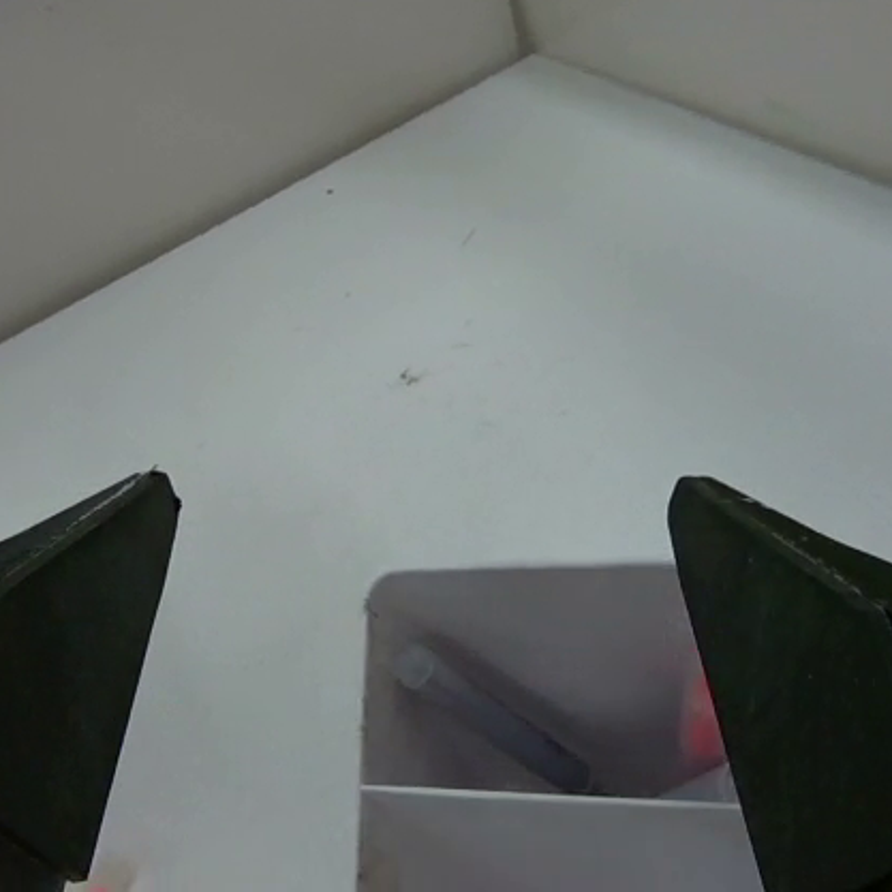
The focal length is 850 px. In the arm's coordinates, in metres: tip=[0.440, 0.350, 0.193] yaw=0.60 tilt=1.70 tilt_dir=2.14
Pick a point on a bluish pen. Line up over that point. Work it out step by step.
Bluish pen: at (488, 711)
Where the gripper would land: (595, 869)
Gap right in the picture ≈ -0.015 m
Gap up in the picture ≈ 0.017 m
Picture right, in the arm's axes = (cos(yaw), sin(yaw)) = (cos(0.60), sin(0.60)) = (0.825, 0.565)
Picture up, in the arm's axes = (-sin(yaw), cos(yaw)) = (-0.565, 0.825)
Move = gap right * picture right + gap up * picture up = -0.015 * (0.825, 0.565) + 0.017 * (-0.565, 0.825) = (-0.022, 0.006) m
Goal = tip + move = (0.440, 0.350) + (-0.022, 0.006) = (0.418, 0.356) m
Length of the move = sqrt((-0.022)^2 + 0.006^2) = 0.023 m
Lined up already (within 0.02 m)? 0.023 >= 0.02, so no
